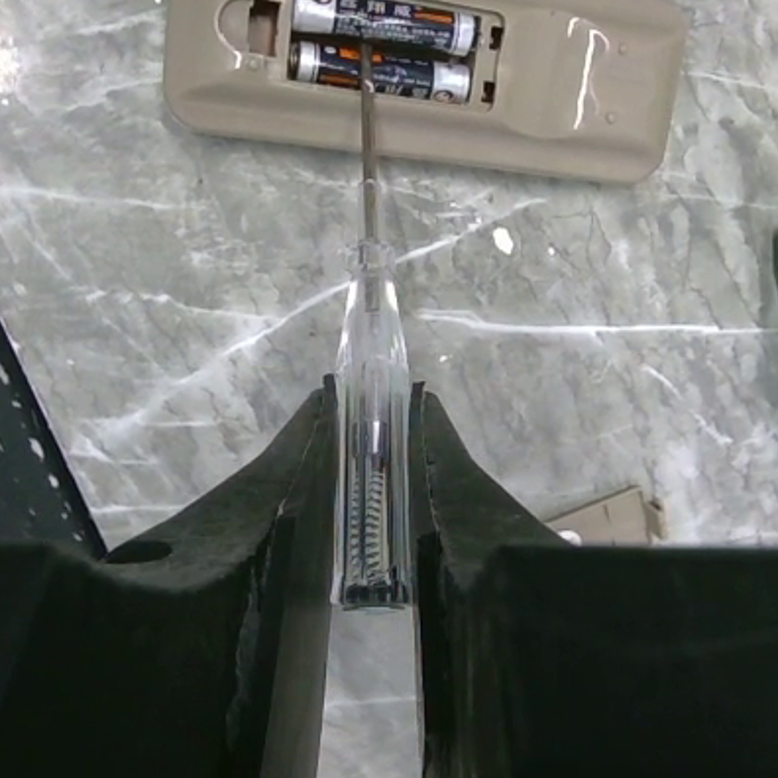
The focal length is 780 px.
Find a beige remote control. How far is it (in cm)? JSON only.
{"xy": [586, 63], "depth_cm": 19.4}
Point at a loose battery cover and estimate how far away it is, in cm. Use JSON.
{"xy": [610, 517], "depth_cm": 25.1}
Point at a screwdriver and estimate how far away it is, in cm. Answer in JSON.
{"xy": [372, 299], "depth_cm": 15.4}
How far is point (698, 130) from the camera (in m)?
0.229
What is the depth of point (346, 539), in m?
0.127
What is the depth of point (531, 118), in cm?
19.4
